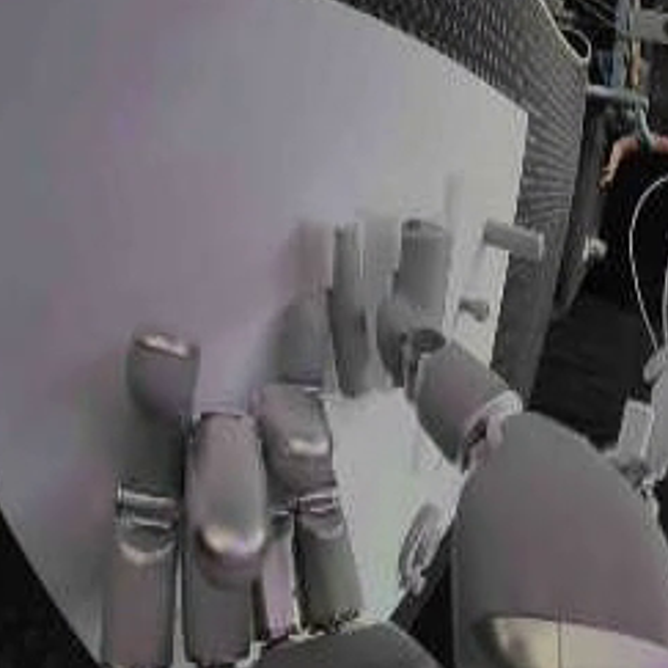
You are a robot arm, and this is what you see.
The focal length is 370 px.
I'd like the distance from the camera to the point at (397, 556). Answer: 0.290 meters
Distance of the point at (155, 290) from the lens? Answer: 0.096 meters
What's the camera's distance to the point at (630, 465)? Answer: 0.281 meters
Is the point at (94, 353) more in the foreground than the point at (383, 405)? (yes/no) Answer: yes
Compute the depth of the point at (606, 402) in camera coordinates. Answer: 1.417 meters
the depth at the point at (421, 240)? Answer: 0.146 meters
